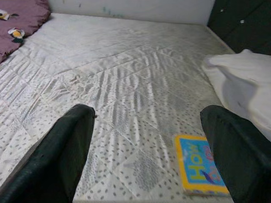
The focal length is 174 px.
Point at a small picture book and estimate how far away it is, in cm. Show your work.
Location: (199, 169)
Edge pixels: (182, 134), (207, 194)
Size in the image = √((207 - 182)² + (194 - 134)²) = 65 px
Physical size ≈ 17.5 cm
Distance = focal length · physical size / size in the image = 174 · 17.5 / 65 = 46.8 cm
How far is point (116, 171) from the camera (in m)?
0.441
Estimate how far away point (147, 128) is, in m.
0.558
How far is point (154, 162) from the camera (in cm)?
47.0
